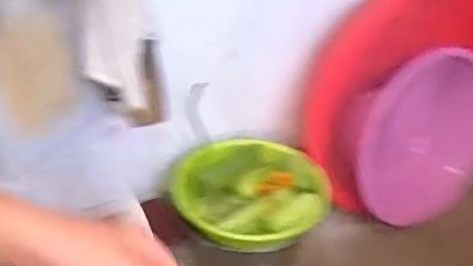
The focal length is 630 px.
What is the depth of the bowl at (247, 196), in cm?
150.4
